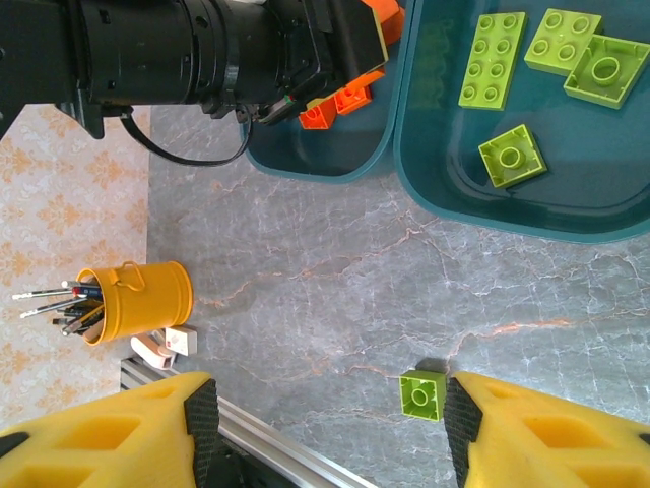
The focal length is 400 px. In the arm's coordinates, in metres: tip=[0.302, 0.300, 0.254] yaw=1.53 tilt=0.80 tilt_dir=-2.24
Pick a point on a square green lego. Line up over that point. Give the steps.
Square green lego: at (513, 160)
Going straight down, the gripper lands at: (547, 287)
Offset right in the image ≈ -0.016 m
Offset up in the image ≈ 0.086 m
Image right, in the arm's axes = (cos(yaw), sin(yaw)) = (cos(1.53), sin(1.53)) = (0.041, 0.999)
Image up, in the arm's axes = (-sin(yaw), cos(yaw)) = (-0.999, 0.041)
Move = offset right * image right + offset up * image up = -0.016 * (0.041, 0.999) + 0.086 * (-0.999, 0.041) = (-0.087, -0.012) m
Target = tip + move = (0.302, 0.300) + (-0.087, -0.012) = (0.215, 0.288) m
Distance to move = sqrt((-0.087)^2 + (-0.012)^2) = 0.088 m
Lined up already (within 0.02 m)? 0.088 >= 0.02, so no
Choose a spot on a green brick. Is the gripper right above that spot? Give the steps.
Green brick: at (500, 31)
Going straight down, the gripper lands at: (547, 287)
Offset right in the image ≈ -0.025 m
Offset up in the image ≈ 0.178 m
Image right, in the arm's axes = (cos(yaw), sin(yaw)) = (cos(1.53), sin(1.53)) = (0.041, 0.999)
Image up, in the arm's axes = (-sin(yaw), cos(yaw)) = (-0.999, 0.041)
Move = offset right * image right + offset up * image up = -0.025 * (0.041, 0.999) + 0.178 * (-0.999, 0.041) = (-0.179, -0.018) m
Target = tip + move = (0.302, 0.300) + (-0.179, -0.018) = (0.123, 0.282) m
Distance to move = sqrt((-0.179)^2 + (-0.018)^2) = 0.180 m
Lined up (within 0.02 m)? 0.180 >= 0.02, so no
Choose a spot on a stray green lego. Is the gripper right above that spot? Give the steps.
Stray green lego: at (423, 388)
Going straight down, the gripper lands at: (547, 287)
Offset right in the image ≈ -0.083 m
Offset up in the image ≈ -0.084 m
Image right, in the arm's axes = (cos(yaw), sin(yaw)) = (cos(1.53), sin(1.53)) = (0.041, 0.999)
Image up, in the arm's axes = (-sin(yaw), cos(yaw)) = (-0.999, 0.041)
Move = offset right * image right + offset up * image up = -0.083 * (0.041, 0.999) + (-0.084) * (-0.999, 0.041) = (0.081, -0.086) m
Target = tip + move = (0.302, 0.300) + (0.081, -0.086) = (0.383, 0.214) m
Distance to move = sqrt(0.081^2 + (-0.086)^2) = 0.118 m
Lined up (within 0.02 m)? 0.118 >= 0.02, so no
